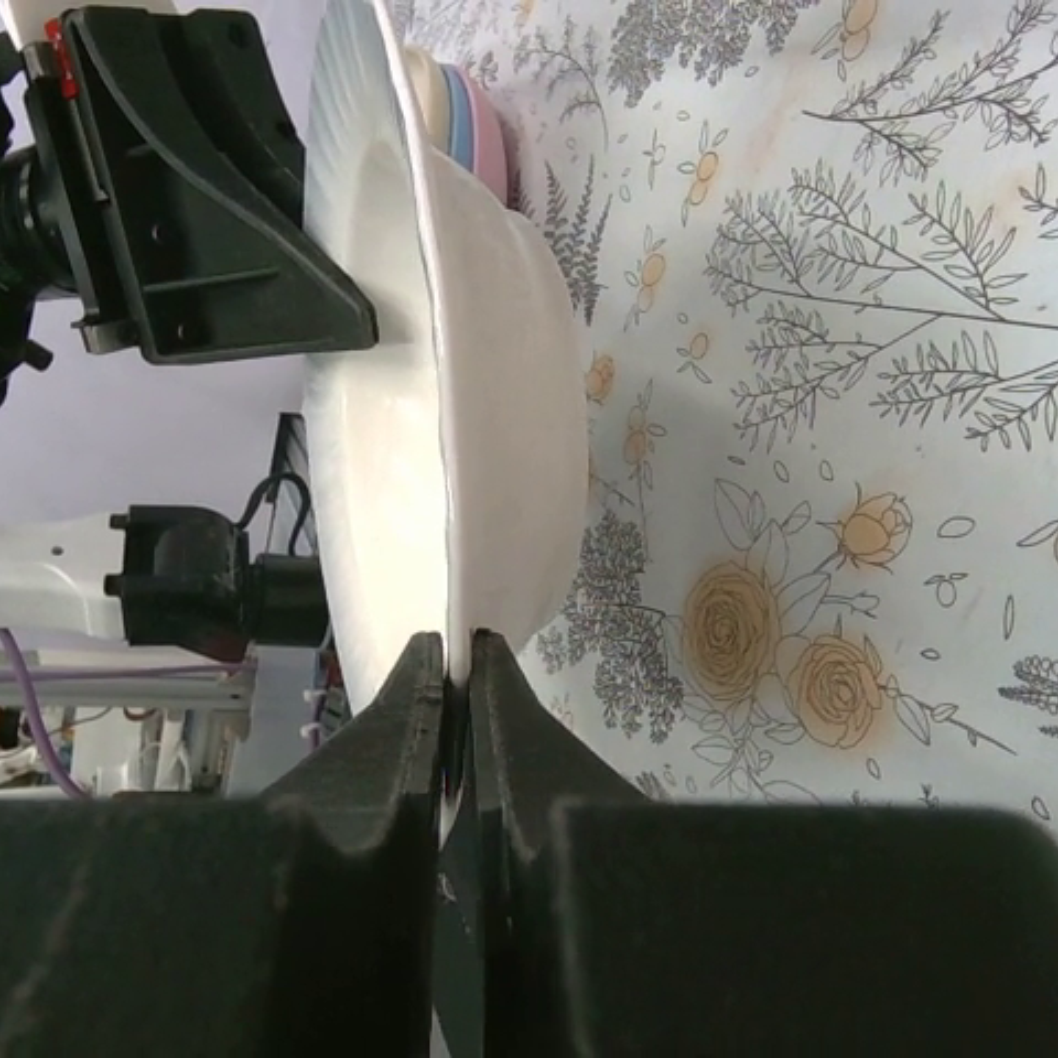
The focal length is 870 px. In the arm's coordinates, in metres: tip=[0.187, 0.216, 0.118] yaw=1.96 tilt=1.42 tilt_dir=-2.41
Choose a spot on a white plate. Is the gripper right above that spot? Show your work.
White plate: at (450, 446)
Where the gripper would land: (900, 687)
Gap right in the image ≈ 0.029 m (as if seen from straight overhead; perspective puts the point's pixel left of the landing spot)
Gap up in the image ≈ 0.023 m
Image right, in the arm's axes = (cos(yaw), sin(yaw)) = (cos(1.96), sin(1.96)) = (-0.379, 0.925)
Image up, in the arm's axes = (-sin(yaw), cos(yaw)) = (-0.925, -0.379)
Move = gap right * image right + gap up * image up = 0.029 * (-0.379, 0.925) + 0.023 * (-0.925, -0.379) = (-0.032, 0.018) m
Goal = tip + move = (0.187, 0.216) + (-0.032, 0.018) = (0.155, 0.234) m
Distance to move = sqrt((-0.032)^2 + 0.018^2) = 0.037 m
Lined up (within 0.02 m)? 0.037 >= 0.02, so no
